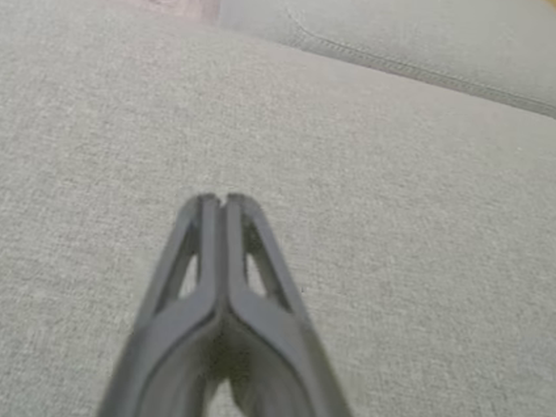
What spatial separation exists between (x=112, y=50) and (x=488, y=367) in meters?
0.254

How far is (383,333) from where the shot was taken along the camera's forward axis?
9.60 inches

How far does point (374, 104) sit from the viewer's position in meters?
0.414

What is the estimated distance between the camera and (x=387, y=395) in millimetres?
224

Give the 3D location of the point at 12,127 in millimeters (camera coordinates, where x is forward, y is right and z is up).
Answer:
(267, -115, 35)

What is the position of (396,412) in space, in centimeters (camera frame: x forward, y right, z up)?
(22.1, 3.9, -6.7)

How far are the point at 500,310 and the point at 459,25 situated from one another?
55.4 cm

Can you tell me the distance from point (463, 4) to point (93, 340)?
2.486 ft

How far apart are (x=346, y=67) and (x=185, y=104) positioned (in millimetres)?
186

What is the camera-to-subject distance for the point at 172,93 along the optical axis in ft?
1.102

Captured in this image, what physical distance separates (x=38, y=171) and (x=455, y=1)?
69.5 cm

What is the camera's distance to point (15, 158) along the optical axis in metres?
0.252

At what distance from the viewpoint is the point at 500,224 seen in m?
0.328

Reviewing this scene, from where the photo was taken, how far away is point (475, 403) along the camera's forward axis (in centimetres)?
23.5

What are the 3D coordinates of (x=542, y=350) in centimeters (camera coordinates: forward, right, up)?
(26.5, 10.3, -5.5)

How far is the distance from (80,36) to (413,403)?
0.273m

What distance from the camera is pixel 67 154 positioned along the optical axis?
26.4 cm

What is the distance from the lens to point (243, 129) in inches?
12.89
